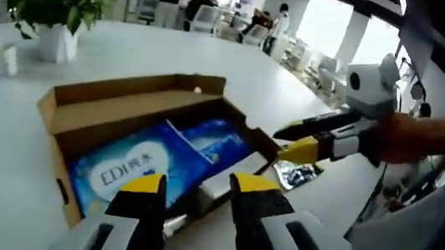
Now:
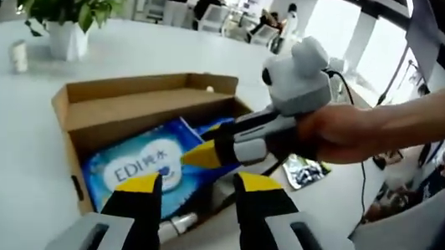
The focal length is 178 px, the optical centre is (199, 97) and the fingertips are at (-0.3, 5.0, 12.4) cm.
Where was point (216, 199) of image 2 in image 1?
[202, 202]
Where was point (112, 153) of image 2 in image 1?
[98, 156]
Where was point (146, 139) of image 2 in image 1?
[132, 141]
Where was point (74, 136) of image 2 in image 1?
[61, 139]
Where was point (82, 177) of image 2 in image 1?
[68, 180]
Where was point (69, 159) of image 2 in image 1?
[54, 162]
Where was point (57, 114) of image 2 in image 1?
[43, 117]
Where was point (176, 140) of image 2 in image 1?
[161, 142]
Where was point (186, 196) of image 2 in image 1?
[171, 200]
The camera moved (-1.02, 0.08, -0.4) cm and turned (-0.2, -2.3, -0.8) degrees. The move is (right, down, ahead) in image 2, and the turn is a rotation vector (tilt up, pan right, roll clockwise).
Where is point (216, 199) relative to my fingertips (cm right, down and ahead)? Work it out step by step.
In image 1: (202, 202)
Lens distortion: too large to triangulate
Depth ≈ 19.7 cm
Right of the camera ≈ 2.0 cm
Down from the camera ≈ 12.9 cm
Offset = (right, down, depth) - fingertips = (2.0, 12.9, 19.7) - (-0.3, 5.0, 12.4) = (2.3, 7.9, 7.3) cm
Between the fingers? no
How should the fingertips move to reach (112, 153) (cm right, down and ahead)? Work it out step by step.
In image 1: (98, 156)
Lens distortion: too large to triangulate
Depth ≈ 21.0 cm
Right of the camera ≈ -11.8 cm
Down from the camera ≈ 7.6 cm
Offset = (right, down, depth) - fingertips = (-11.8, 7.6, 21.0) - (-0.3, 5.0, 12.4) = (-11.5, 2.6, 8.6) cm
Between the fingers? no
